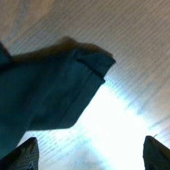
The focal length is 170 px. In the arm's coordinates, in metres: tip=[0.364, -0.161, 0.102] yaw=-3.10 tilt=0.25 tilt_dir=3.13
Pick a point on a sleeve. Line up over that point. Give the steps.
Sleeve: pixel (75, 83)
Going straight down, the gripper lands at: (65, 76)
Offset right in the picture ≈ 0.011 m
Offset up in the picture ≈ -0.010 m
Picture right, in the arm's axes = (cos(yaw), sin(yaw)) = (cos(-3.10), sin(-3.10)) = (-0.999, -0.042)
Picture up, in the arm's axes = (-sin(yaw), cos(yaw)) = (0.042, -0.999)
Move = offset right * picture right + offset up * picture up = 0.011 * (-0.999, -0.042) + (-0.010) * (0.042, -0.999) = (-0.011, 0.010) m
New position = tip + move = (0.364, -0.161) + (-0.011, 0.010) = (0.353, -0.151) m
Length of the move = sqrt((-0.011)^2 + 0.010^2) = 0.015 m
Lined up before the move (within 0.02 m)? 0.015 < 0.02, so yes
